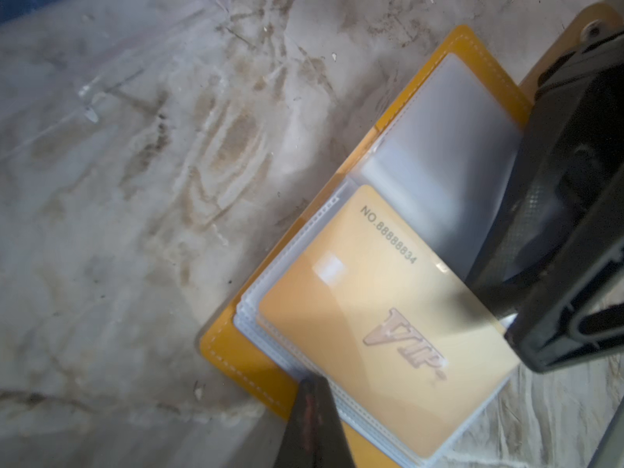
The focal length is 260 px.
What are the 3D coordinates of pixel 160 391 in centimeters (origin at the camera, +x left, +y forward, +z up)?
(4.8, 8.2, -4.7)

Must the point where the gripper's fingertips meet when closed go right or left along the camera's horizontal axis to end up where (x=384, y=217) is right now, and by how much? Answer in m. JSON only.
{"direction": "right", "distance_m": 0.025}

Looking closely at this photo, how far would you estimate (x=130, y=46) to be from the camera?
100 mm

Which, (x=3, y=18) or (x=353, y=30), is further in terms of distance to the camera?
(x=353, y=30)

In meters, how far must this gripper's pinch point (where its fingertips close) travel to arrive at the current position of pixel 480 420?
0.101

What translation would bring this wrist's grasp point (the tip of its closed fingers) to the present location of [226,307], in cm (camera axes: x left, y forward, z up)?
(2.9, 0.0, 3.1)

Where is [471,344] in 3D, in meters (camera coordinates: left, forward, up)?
(-0.055, 0.090, -0.036)

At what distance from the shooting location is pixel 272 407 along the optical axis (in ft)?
0.298

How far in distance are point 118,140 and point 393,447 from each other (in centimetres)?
14.1

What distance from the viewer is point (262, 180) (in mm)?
111

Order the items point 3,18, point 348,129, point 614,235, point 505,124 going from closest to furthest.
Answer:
point 614,235
point 3,18
point 505,124
point 348,129

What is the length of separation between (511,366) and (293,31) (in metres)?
0.163

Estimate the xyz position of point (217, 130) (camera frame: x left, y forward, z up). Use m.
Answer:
(0.038, 0.108, 0.038)

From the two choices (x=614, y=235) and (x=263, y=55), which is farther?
(x=263, y=55)

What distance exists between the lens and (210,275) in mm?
95

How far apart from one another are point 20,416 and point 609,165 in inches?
7.47

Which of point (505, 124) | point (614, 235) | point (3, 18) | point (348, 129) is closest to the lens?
point (614, 235)

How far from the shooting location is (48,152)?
8.4 centimetres

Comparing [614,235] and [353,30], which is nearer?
[614,235]

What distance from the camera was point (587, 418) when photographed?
0.547 feet

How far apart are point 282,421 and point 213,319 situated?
0.043 metres

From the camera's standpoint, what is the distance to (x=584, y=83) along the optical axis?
0.088m

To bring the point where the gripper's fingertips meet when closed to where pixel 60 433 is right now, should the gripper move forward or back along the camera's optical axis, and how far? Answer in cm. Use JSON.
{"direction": "back", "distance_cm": 2.1}

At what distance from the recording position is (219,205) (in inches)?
3.99

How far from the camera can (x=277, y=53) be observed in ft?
0.417

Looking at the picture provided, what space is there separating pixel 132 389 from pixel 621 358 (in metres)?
0.320

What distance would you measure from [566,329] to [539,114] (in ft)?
0.242
